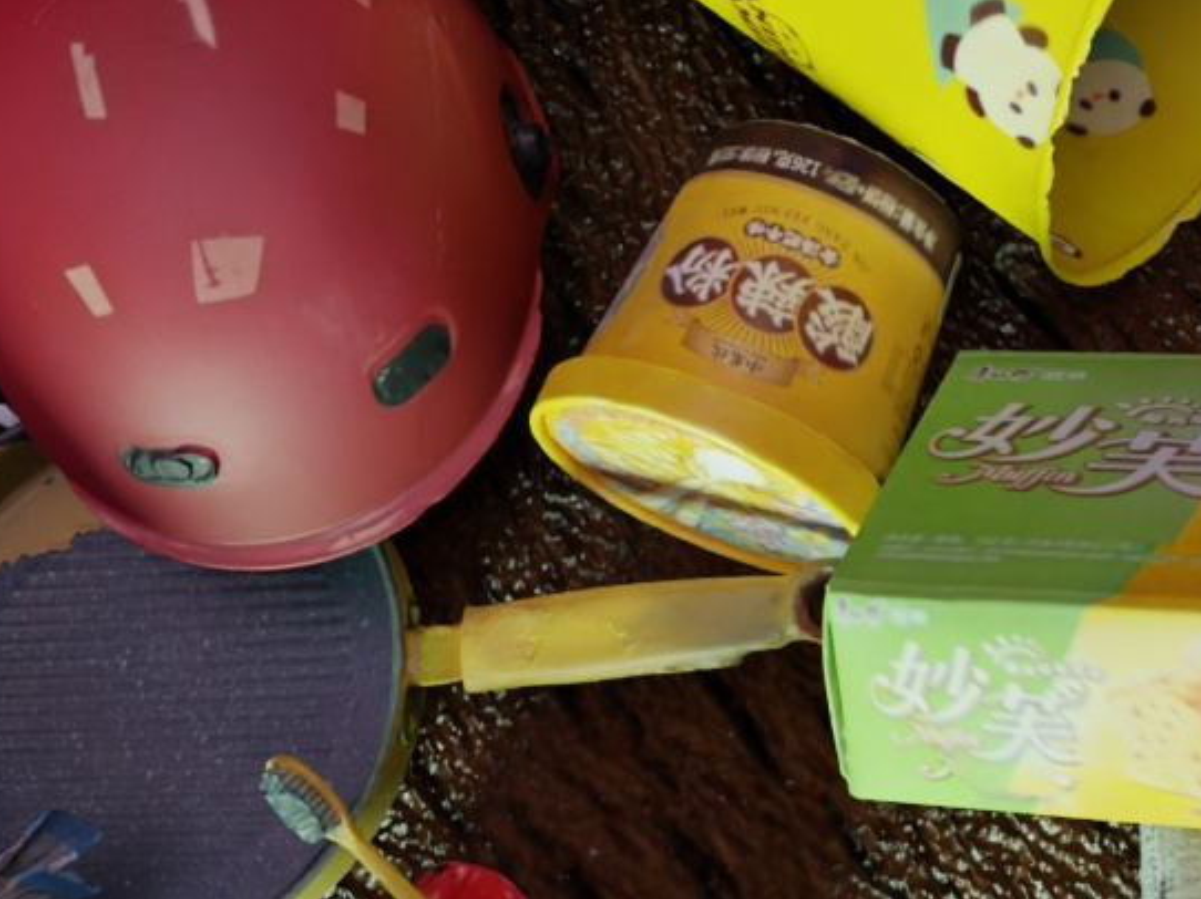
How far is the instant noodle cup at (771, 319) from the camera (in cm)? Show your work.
Opposite edges: (869, 147), (660, 530)
Actual size ≈ 14.1 cm
Size in pixels = √((869 - 660)² + (530 - 147)²) = 436 px
Focal length ≈ 2030 px
Depth = focal length × actual size / size in pixels = 2030 × 14.1 / 436 = 65.6 cm
